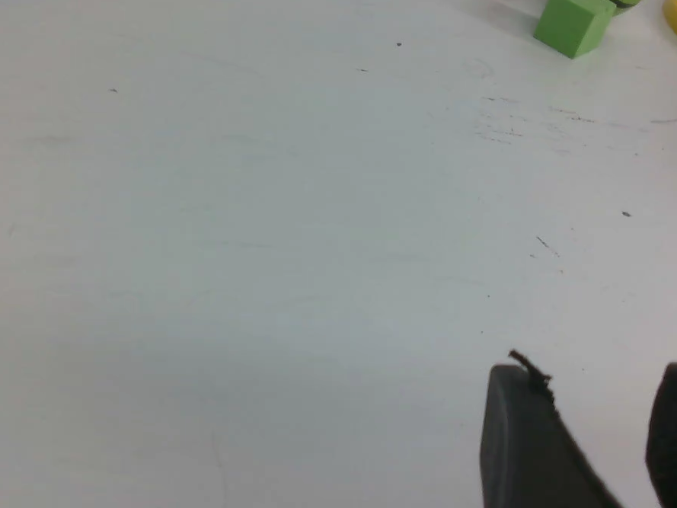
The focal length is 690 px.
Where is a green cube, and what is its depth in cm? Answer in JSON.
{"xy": [578, 14], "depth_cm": 45.9}
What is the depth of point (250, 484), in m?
0.211
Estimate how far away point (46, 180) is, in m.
0.286
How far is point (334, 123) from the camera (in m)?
0.360
